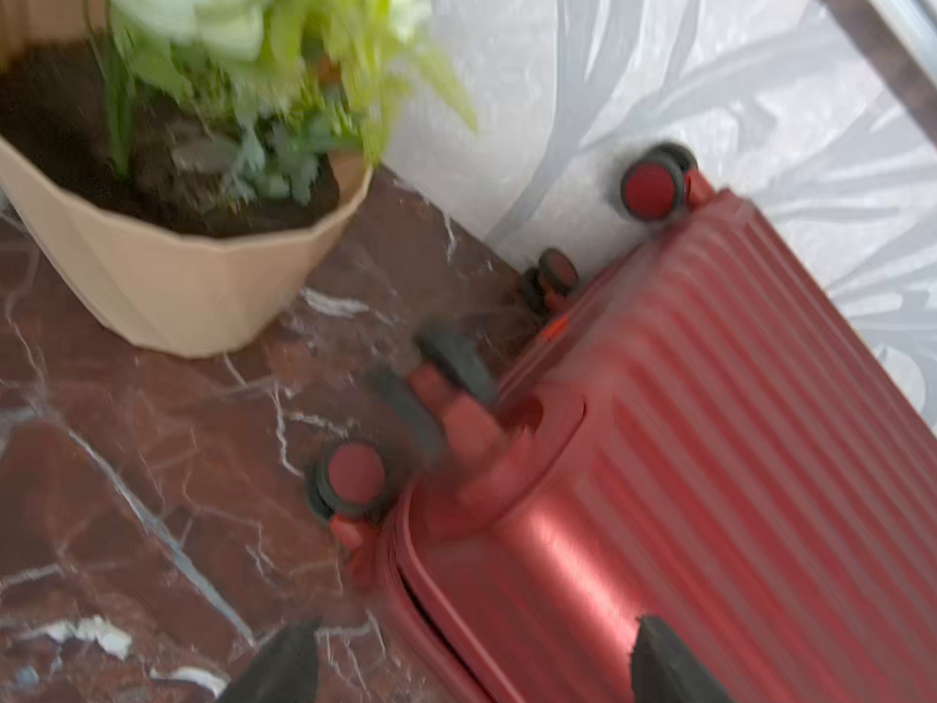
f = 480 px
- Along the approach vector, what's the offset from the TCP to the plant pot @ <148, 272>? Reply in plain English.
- It's 6.7 inches.
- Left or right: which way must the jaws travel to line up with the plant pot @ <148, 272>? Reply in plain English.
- Left, that's it.
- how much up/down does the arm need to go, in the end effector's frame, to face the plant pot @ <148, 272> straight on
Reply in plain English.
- Shift 0.9 inches up to line up.
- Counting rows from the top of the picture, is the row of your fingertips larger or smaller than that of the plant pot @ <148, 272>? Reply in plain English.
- The row number is larger for the fingertips.
